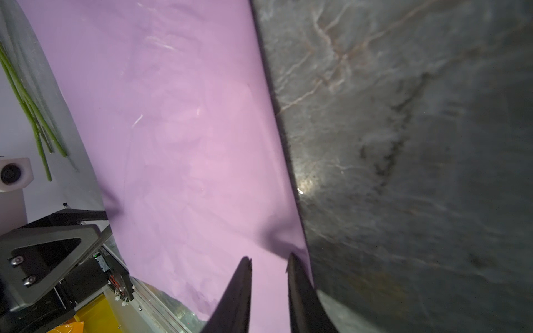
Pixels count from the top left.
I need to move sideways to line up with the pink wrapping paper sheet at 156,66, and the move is 6 cm left.
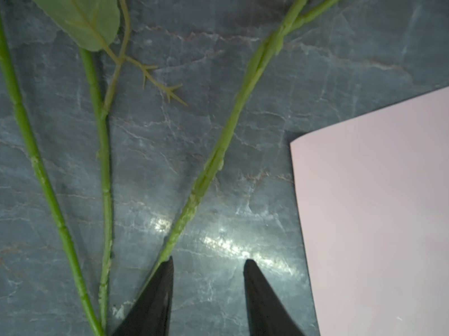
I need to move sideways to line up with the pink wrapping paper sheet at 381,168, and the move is 11 cm right.
